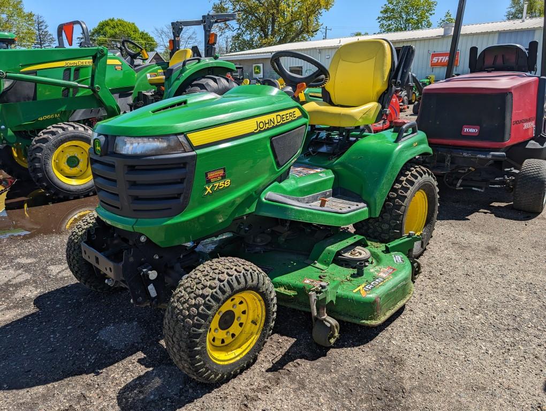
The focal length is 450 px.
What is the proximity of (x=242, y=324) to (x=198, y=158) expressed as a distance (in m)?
0.95

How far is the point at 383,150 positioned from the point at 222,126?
1.56 meters

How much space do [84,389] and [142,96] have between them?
649 cm

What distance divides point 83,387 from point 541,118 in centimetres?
576

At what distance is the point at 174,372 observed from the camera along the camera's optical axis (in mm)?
2492

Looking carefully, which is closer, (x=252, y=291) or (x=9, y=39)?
(x=252, y=291)

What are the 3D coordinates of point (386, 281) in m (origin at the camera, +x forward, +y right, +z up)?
(2.83, 0.72, -0.48)

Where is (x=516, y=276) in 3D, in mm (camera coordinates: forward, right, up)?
(3627, 1961, -576)

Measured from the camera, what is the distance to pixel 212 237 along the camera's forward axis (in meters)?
2.86

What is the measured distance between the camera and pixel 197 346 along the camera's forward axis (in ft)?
7.22

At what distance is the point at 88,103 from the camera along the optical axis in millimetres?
6641

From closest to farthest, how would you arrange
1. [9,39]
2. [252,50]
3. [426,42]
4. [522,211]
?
[522,211], [9,39], [426,42], [252,50]

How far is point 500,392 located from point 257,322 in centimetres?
132

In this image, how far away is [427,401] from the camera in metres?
2.29

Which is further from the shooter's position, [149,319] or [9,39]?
[9,39]

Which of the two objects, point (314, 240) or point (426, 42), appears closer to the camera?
point (314, 240)

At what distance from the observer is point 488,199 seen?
226 inches

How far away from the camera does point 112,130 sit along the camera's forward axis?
2363 mm

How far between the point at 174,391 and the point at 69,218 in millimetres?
3464

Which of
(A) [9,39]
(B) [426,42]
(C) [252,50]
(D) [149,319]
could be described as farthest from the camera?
(C) [252,50]

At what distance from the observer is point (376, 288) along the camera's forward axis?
9.00 ft

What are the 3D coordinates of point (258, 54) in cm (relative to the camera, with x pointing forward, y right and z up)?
(2800, -92, 938)

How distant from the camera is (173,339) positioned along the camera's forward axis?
2219 millimetres
